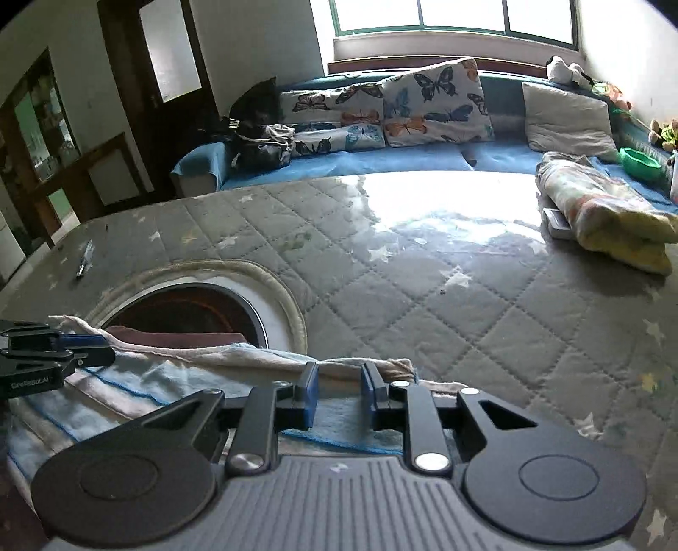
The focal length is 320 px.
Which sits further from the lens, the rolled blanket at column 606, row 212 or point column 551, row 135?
Point column 551, row 135 is farther.

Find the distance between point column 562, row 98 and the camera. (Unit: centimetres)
Roughly 112.0cm from the viewpoint.

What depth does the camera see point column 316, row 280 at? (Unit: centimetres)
About 27.8cm.

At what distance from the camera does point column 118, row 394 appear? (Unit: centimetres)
It's 20.9cm away.

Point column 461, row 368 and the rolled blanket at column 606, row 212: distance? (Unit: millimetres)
Approximately 215mm.

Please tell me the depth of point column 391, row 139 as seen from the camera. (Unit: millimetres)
It's about 1428mm away.

